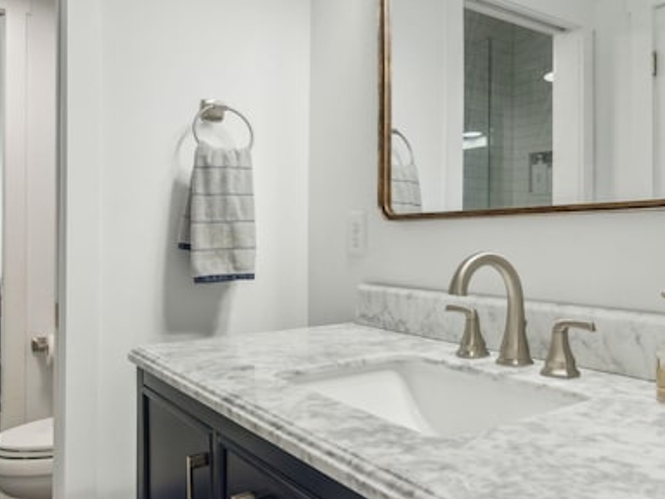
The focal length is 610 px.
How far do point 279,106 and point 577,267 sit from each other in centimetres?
101

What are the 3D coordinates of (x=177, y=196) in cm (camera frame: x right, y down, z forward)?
(-39, -14, 161)

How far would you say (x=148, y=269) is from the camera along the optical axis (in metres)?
1.57

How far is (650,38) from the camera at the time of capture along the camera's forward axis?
971mm

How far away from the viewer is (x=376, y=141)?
159 centimetres

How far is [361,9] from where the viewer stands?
1642 mm

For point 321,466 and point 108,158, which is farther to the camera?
point 108,158

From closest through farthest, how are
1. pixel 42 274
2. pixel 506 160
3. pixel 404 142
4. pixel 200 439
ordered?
pixel 200 439 → pixel 506 160 → pixel 404 142 → pixel 42 274

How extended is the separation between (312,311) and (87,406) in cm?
63

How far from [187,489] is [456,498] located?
2.22ft

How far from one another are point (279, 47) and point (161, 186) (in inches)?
21.1

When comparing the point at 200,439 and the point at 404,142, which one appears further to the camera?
the point at 404,142

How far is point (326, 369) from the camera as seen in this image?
112 centimetres

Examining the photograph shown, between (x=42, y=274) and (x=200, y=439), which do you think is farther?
(x=42, y=274)

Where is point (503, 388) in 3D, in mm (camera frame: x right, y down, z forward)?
(286, 233, 1000)

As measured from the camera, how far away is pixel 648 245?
0.98 meters

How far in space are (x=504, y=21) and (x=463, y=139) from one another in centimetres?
26

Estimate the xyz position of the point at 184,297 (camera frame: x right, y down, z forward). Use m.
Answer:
(-0.38, 0.12, 1.62)

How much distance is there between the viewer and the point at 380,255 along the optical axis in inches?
62.3

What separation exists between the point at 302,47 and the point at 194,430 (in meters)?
1.19

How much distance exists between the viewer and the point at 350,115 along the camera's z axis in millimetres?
1675

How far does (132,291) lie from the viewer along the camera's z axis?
155cm

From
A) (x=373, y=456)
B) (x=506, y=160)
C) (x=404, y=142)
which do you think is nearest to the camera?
(x=373, y=456)
